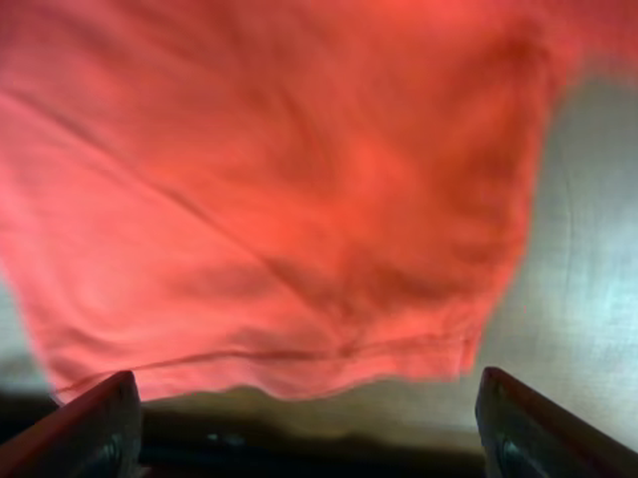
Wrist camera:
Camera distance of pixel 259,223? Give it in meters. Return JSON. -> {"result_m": 0.149}
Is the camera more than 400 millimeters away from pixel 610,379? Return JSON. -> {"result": false}
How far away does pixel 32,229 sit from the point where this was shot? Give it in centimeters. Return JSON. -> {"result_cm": 16.6}
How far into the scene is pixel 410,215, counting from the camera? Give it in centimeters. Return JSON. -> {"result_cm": 13.8}
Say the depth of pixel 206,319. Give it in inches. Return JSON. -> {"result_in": 6.7}
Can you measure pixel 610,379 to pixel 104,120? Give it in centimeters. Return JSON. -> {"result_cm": 20.0}
